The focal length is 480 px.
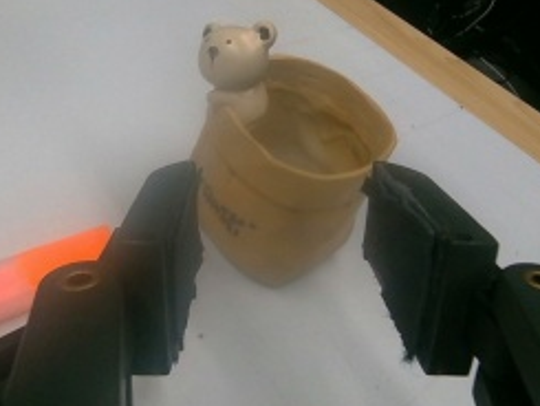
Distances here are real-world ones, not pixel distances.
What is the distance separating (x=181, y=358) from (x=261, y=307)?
0.04m

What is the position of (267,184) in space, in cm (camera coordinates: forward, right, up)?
(18.0, -0.1, 0.7)

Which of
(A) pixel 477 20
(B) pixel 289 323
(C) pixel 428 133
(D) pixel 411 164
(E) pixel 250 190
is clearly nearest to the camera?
(E) pixel 250 190

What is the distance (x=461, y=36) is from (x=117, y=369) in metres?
1.97

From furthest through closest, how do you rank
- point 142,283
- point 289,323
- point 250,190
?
point 289,323 → point 250,190 → point 142,283

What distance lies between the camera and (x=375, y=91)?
356 millimetres

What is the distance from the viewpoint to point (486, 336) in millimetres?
75

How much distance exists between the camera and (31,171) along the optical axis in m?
0.24

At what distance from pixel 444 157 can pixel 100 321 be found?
29.3 centimetres

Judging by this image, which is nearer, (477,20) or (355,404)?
(355,404)

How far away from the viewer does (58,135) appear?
0.860 feet

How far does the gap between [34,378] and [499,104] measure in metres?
0.43

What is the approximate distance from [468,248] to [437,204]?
1.4cm

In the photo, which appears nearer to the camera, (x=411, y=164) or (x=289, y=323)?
(x=289, y=323)

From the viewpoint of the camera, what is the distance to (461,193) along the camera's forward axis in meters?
0.30

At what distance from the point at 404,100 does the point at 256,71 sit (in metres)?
0.20

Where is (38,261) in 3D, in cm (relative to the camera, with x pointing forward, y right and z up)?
(19.5, -9.6, -2.4)

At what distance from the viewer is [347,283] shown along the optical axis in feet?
0.78

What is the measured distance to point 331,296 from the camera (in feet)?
0.76

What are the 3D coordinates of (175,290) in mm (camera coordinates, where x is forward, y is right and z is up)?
(79, -16, -14)

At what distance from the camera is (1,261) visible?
19.3 centimetres

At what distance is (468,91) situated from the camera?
0.41 meters

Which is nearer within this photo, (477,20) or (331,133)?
(331,133)
